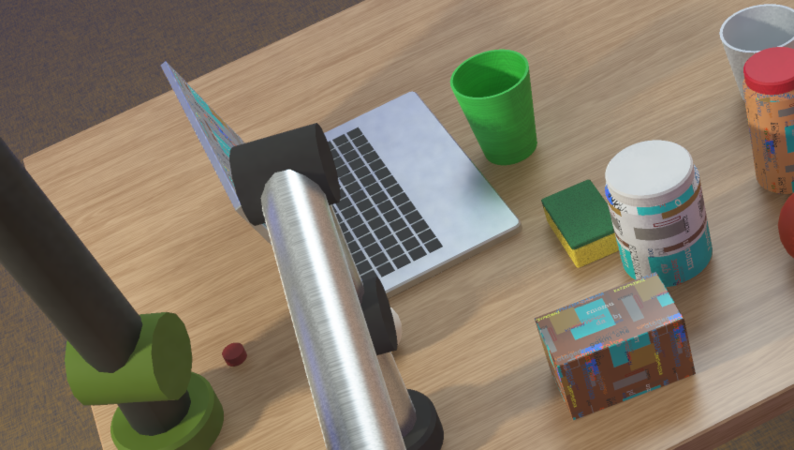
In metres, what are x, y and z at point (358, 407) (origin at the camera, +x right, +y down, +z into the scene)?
(-0.025, 0.118, 0.884)

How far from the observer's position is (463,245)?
4.708 ft

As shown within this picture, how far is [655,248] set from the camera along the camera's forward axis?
1.28 m

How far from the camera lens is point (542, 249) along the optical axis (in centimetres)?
141.4

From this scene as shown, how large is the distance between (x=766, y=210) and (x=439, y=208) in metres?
0.35

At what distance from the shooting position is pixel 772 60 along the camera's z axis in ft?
4.28

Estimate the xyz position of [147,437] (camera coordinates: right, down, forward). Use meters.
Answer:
(-0.242, 0.206, 1.324)

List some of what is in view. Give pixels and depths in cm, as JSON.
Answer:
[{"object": "jar", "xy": [658, 212], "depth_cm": 125.5}, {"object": "laptop", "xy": [387, 188], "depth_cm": 154.0}]

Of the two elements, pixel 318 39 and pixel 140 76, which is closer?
pixel 318 39

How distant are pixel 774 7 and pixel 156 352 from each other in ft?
2.46

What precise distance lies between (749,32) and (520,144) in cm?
27.8

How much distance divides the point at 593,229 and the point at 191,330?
44.7 cm

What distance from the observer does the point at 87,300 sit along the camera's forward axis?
118.8 cm

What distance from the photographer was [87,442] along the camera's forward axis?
2354 millimetres

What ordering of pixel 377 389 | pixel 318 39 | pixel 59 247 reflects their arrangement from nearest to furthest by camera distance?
pixel 377 389
pixel 59 247
pixel 318 39

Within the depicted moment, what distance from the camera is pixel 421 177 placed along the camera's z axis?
1.54 meters

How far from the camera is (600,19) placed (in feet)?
5.54

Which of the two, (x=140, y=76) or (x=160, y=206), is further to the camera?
(x=140, y=76)
